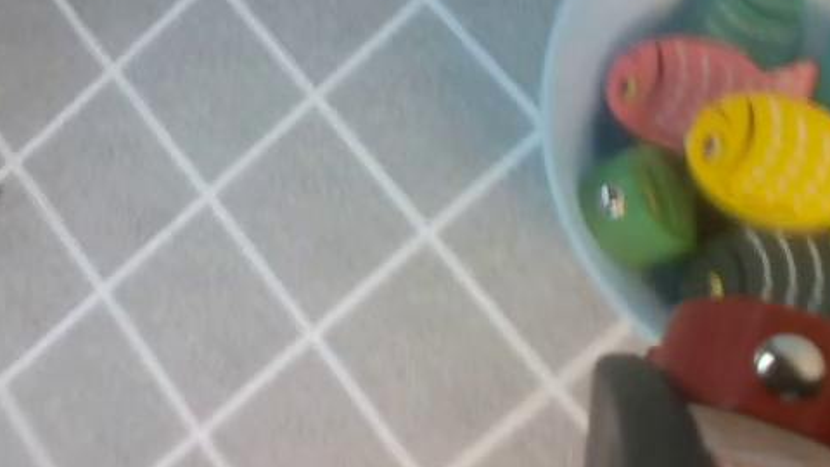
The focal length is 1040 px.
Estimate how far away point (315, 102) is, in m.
0.272
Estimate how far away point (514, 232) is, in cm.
25.1
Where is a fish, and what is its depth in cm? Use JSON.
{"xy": [798, 173], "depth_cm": 19.6}
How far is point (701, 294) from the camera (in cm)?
20.8
